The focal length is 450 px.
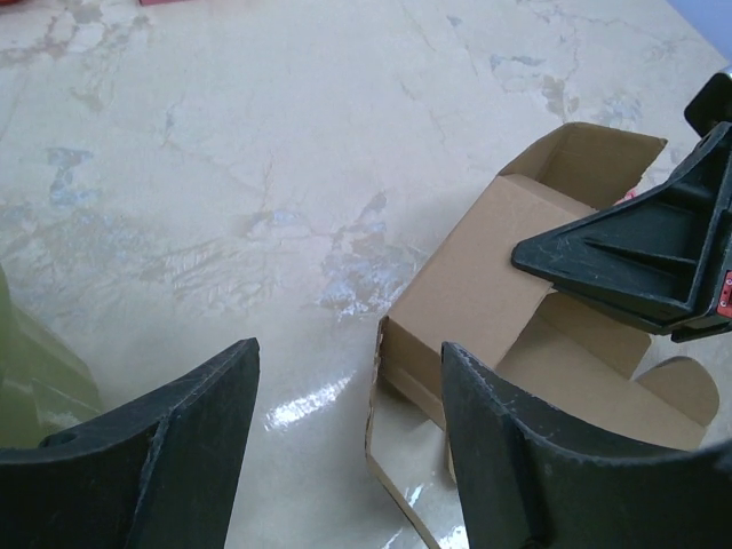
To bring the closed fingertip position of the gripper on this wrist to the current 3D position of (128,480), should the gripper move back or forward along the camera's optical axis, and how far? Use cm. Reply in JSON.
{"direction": "back", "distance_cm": 8.0}

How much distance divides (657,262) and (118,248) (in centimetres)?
33.7

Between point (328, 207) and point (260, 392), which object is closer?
point (260, 392)

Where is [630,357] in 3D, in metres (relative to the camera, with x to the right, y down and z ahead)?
(0.194, 0.060, 0.333)

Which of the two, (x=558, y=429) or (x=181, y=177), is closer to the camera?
(x=558, y=429)

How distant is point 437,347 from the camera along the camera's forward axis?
214mm

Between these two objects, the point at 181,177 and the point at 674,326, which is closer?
the point at 674,326

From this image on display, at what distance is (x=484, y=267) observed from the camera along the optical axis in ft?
0.752

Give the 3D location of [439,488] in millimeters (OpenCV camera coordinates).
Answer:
(43, 137, 289)

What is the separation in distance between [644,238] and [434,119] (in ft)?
0.858

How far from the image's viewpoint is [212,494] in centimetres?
10.4

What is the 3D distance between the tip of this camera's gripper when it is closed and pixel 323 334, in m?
0.174

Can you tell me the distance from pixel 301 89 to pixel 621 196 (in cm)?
28.9

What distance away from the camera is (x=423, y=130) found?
0.420m

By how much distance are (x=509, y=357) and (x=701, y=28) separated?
2.025 feet

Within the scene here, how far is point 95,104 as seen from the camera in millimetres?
369

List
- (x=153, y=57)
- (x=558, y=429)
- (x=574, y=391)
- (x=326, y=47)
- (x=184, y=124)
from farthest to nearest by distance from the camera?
(x=326, y=47)
(x=153, y=57)
(x=184, y=124)
(x=574, y=391)
(x=558, y=429)

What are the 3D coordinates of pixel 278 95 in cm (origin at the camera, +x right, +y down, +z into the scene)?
(-8.7, -16.8, 40.8)

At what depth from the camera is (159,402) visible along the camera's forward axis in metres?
0.092

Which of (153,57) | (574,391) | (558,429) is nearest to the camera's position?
(558,429)

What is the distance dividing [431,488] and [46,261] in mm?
304

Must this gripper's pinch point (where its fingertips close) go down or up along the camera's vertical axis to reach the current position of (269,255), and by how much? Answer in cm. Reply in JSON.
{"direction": "up", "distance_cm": 4.1}

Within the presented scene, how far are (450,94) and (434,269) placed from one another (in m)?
0.286

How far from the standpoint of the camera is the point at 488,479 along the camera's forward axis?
91 mm

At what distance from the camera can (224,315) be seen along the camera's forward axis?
0.312m

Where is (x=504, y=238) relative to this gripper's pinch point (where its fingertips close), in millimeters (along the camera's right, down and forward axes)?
(77, -45, 86)

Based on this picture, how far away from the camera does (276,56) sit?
0.429 metres
